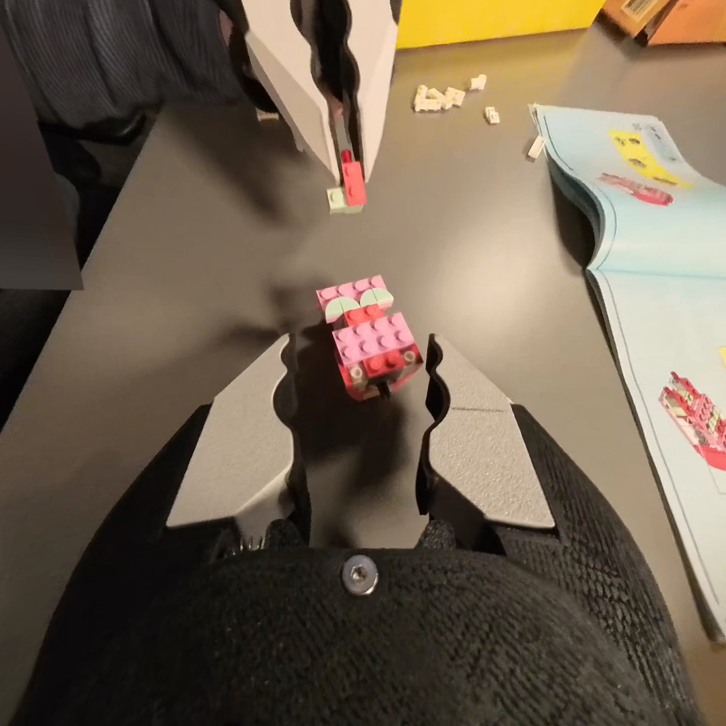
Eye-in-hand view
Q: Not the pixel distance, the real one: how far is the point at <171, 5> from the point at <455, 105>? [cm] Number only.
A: 21.5
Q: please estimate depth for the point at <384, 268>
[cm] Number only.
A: 19.3
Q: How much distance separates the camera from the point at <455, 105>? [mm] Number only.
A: 269
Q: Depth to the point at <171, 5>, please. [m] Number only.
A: 0.189
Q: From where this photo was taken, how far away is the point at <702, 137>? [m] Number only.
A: 0.279
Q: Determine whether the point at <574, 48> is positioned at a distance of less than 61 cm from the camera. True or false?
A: True.
